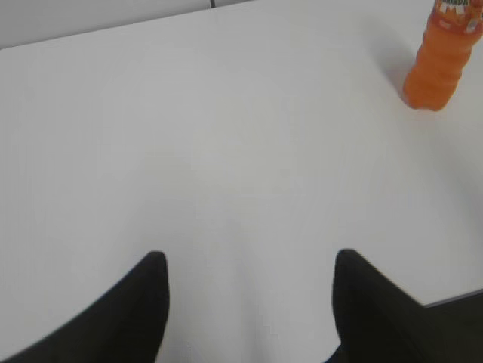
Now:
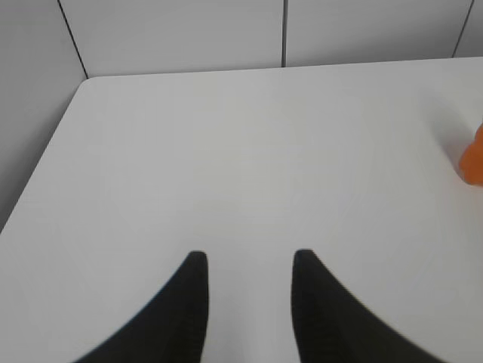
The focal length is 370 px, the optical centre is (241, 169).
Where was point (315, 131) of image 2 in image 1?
[258, 77]
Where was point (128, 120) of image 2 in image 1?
[52, 93]
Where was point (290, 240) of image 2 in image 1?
[248, 197]
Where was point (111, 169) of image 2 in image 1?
[43, 153]
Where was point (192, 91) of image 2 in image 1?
[119, 49]
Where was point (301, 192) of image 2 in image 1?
[252, 144]
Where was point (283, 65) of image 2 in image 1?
[212, 5]
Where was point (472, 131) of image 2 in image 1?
[413, 53]
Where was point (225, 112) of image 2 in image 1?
[159, 68]
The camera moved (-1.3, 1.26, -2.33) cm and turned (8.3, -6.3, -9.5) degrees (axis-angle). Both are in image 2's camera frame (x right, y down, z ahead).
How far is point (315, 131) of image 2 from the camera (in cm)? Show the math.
Same point in image 1: (258, 77)
Lens distortion: small
Without the rotation = (258, 77) rotated by (-8.3, 6.3, 9.5) degrees = (309, 139)
Disparity in y = 139 − 131 = 8 px, too small to triangulate
Depth by eye ≈ 55.3 cm
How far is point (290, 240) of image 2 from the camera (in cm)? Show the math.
Same point in image 1: (248, 197)
Lens distortion: small
Without the rotation = (248, 197) rotated by (-8.3, 6.3, 9.5) degrees = (280, 256)
Disparity in y = 256 − 240 = 16 px
Pixels from centre = 256 − 169 = 87 px
Depth = (focal length × move down − pixels from centre × move ahead) / disparity = (370 × 1.26 − 87 × (-2.33)) / 16 = (466.2 − (-202.71)) / 16 = 668.91 / 16 = 41.8 cm
